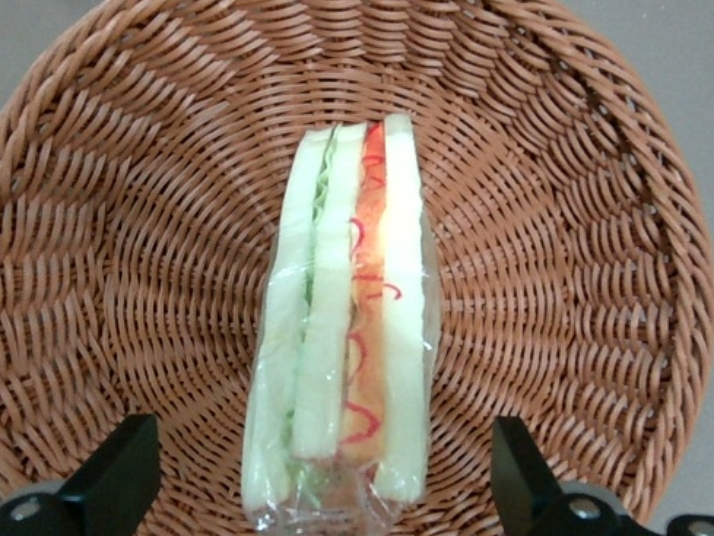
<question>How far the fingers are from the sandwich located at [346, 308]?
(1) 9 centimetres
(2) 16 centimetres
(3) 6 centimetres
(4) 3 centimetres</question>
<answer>(4) 3 centimetres</answer>
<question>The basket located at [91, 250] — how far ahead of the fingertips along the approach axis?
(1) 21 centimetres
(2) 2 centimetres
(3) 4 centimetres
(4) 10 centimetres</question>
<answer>(4) 10 centimetres</answer>
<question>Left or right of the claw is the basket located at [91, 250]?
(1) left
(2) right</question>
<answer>(1) left</answer>
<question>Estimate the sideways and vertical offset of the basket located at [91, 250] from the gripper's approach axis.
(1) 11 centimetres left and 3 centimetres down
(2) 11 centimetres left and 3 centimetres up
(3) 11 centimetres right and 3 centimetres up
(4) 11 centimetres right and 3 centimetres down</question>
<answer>(2) 11 centimetres left and 3 centimetres up</answer>
